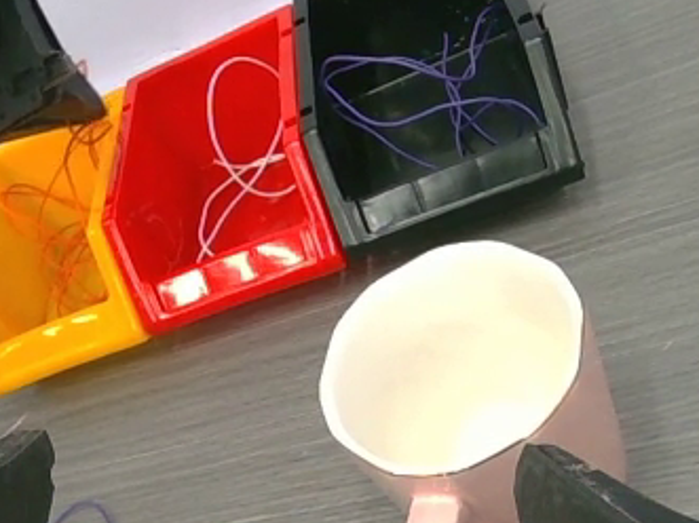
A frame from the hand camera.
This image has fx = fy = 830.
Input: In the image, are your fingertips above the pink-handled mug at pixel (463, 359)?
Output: no
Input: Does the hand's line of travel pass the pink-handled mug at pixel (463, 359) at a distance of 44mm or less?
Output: no
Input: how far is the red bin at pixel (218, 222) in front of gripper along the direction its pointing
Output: 32.9cm
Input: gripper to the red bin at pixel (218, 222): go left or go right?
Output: left
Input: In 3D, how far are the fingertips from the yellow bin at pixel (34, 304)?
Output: 44.3cm
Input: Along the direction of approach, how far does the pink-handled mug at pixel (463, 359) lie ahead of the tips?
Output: 10.5cm
